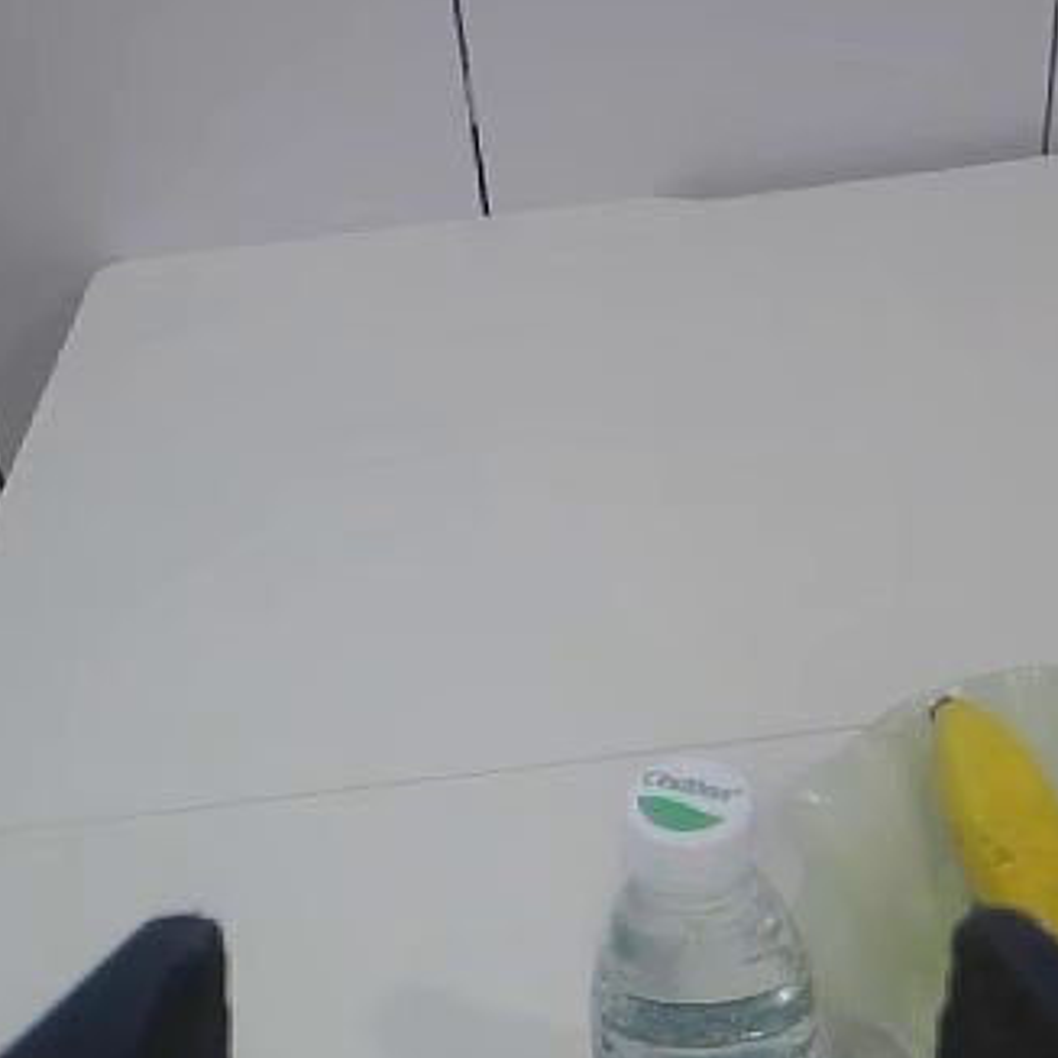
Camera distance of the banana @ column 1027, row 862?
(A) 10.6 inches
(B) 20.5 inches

(B)

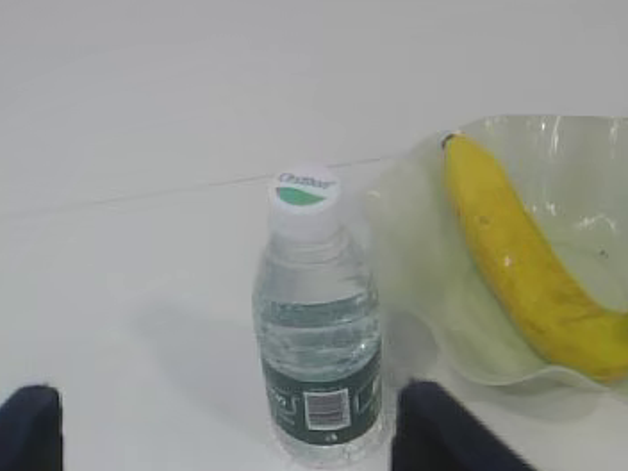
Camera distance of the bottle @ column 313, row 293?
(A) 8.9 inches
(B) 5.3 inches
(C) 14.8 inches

(C)

